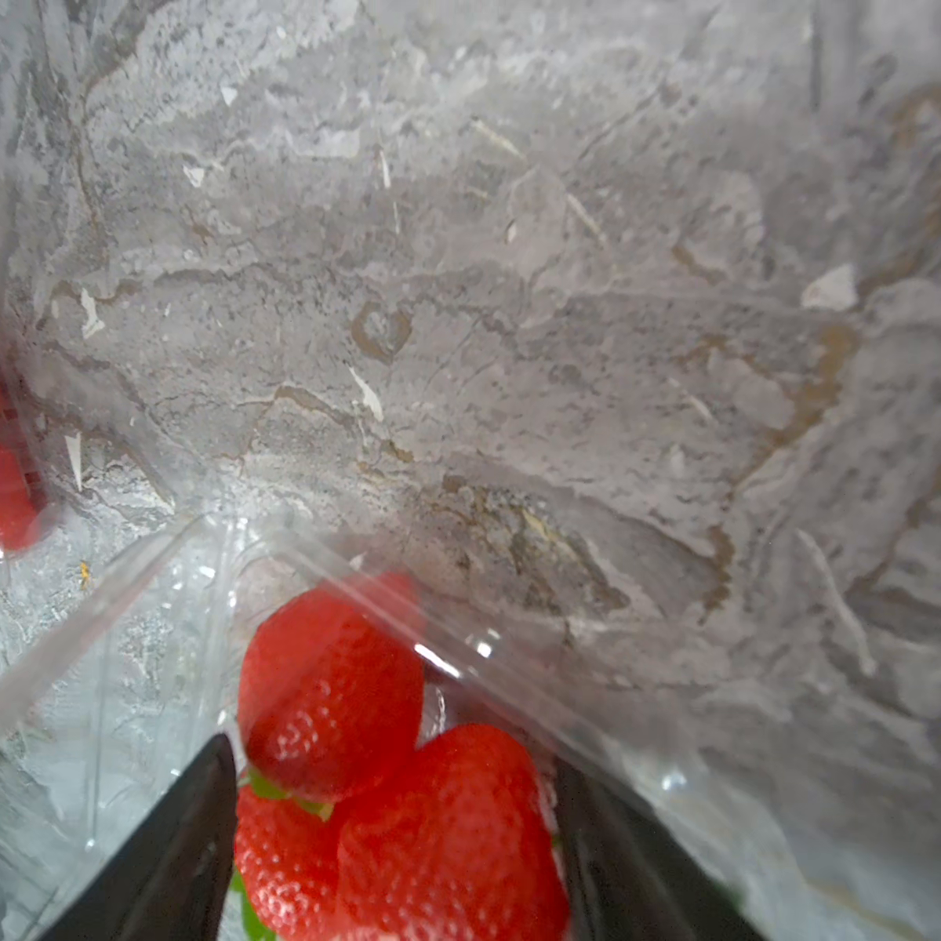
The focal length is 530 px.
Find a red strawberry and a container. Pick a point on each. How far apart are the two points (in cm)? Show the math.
Red strawberry: at (444, 844), depth ≈ 8.5 cm
Container: at (73, 742), depth ≈ 23.4 cm
Gap in the image plane ≈ 16.3 cm
Depth gap = 23.4 - 8.5 = 14.9 cm
Straight-line distance = sqrt(gap in the image plane^2 + depth gap^2) = sqrt(16.3^2 + 14.9^2) = 22.1 cm
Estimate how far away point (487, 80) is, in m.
0.093
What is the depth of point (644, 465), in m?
0.093
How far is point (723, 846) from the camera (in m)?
0.099
